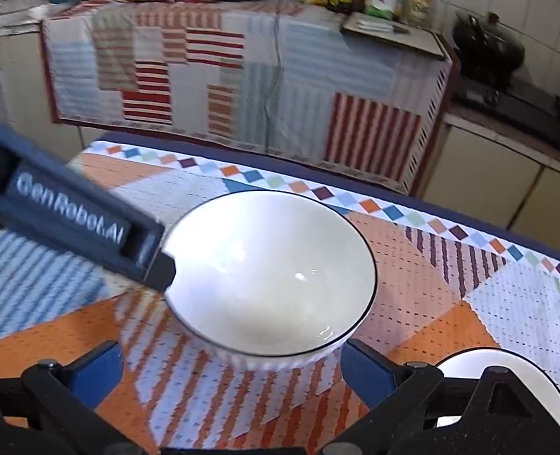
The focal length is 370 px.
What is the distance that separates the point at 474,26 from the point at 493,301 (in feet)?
3.270

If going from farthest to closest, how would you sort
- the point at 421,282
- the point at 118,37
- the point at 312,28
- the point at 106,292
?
1. the point at 118,37
2. the point at 312,28
3. the point at 421,282
4. the point at 106,292

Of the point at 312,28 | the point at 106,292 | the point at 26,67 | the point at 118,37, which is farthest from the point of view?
the point at 26,67

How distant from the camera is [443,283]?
287 mm

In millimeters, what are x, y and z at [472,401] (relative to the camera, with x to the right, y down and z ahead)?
(45, 37, 70)

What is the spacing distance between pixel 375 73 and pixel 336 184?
688 mm

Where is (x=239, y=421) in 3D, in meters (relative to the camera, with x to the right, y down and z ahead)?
(-0.021, 0.110, 0.193)

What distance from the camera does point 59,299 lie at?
0.236 meters

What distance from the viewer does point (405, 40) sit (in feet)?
2.778

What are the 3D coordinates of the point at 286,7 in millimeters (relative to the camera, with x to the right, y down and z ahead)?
(39, -690, 1031)

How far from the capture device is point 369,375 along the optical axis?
11.3cm

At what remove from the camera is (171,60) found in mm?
1039

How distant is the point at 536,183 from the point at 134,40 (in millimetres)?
1311

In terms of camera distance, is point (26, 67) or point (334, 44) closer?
point (334, 44)

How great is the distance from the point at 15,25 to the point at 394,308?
5.355 ft

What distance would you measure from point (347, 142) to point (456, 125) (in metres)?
0.329

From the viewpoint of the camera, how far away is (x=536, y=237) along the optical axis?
1.058 m

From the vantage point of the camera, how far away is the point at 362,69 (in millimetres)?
917

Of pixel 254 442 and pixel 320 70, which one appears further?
pixel 320 70

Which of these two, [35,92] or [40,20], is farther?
[35,92]

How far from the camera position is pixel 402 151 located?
1045 mm

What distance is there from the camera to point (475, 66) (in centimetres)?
98.1

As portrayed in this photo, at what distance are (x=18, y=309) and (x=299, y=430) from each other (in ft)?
0.707
